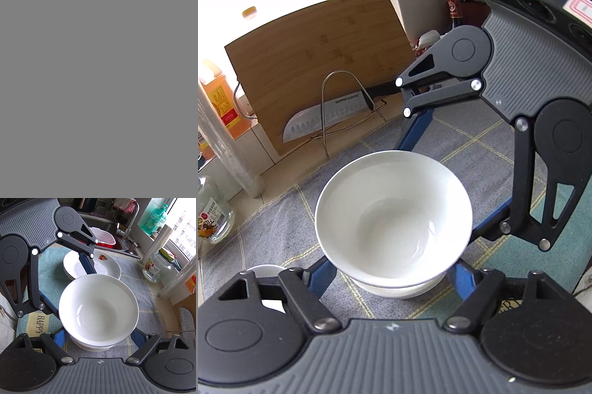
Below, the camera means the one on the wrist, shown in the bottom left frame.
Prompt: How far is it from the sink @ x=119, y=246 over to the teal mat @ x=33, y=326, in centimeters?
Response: 58.7 centimeters

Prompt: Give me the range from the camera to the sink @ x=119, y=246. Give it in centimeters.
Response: 60.0 centimeters

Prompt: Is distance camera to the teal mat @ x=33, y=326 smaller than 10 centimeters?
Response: no

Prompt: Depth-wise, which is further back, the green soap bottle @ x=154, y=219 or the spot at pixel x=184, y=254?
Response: the green soap bottle @ x=154, y=219

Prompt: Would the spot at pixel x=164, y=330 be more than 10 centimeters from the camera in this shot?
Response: yes

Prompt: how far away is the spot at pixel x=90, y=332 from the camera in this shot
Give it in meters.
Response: 0.143 meters

